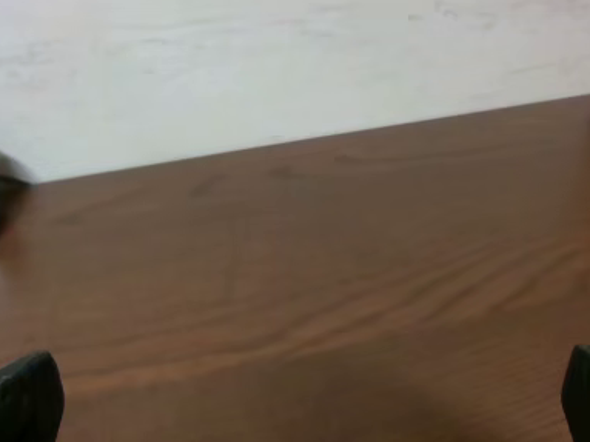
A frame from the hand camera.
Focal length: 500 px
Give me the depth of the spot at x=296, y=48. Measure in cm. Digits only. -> 57.2
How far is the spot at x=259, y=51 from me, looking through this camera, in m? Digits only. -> 0.566
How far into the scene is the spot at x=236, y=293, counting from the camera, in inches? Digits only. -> 15.2
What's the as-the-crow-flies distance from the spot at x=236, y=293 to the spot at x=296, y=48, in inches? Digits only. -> 12.5
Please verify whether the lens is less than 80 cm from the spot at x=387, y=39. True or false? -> True.
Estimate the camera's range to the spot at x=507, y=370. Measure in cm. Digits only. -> 29.6
